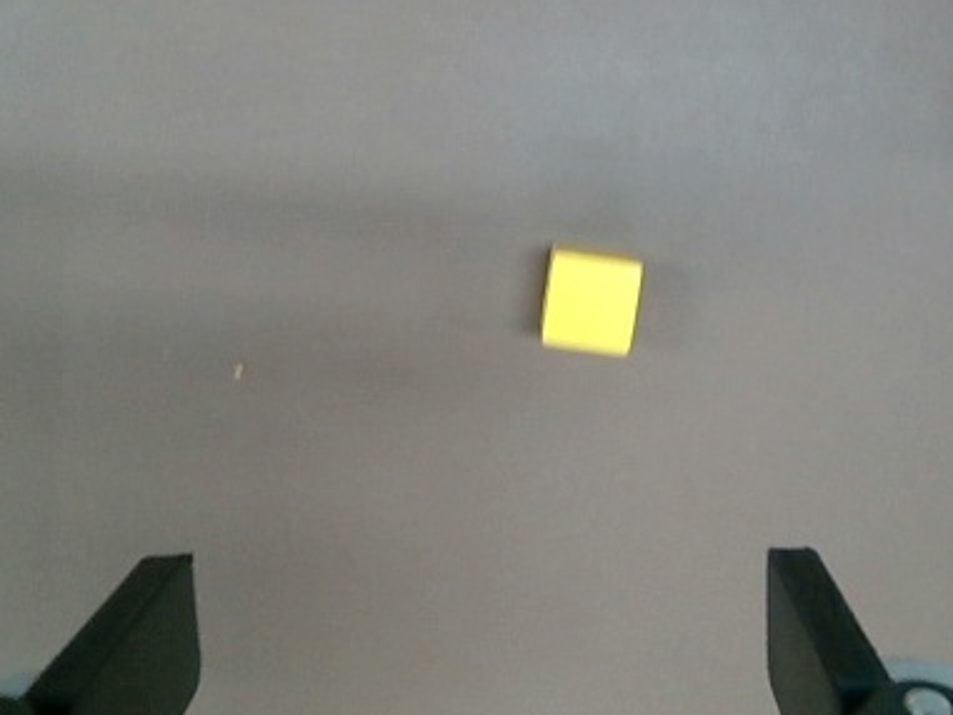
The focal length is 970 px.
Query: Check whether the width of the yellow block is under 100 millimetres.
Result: yes
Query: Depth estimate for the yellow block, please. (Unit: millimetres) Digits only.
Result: 531
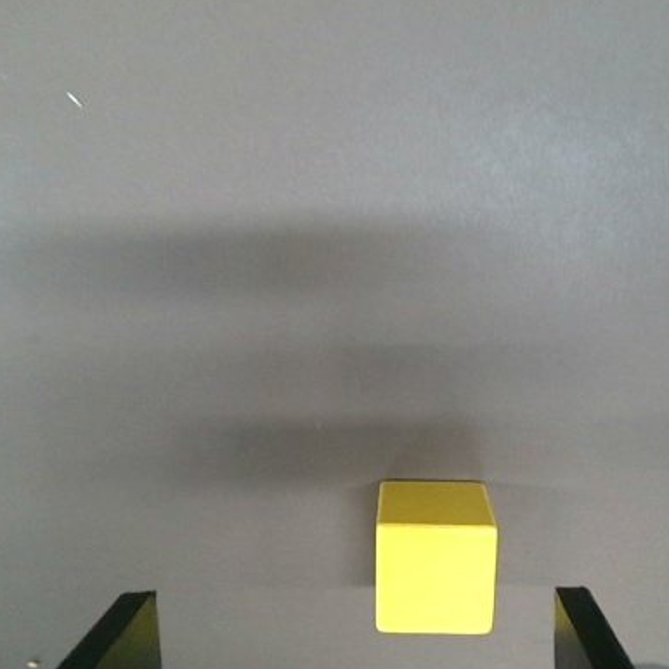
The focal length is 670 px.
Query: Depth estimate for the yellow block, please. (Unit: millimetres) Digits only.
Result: 271
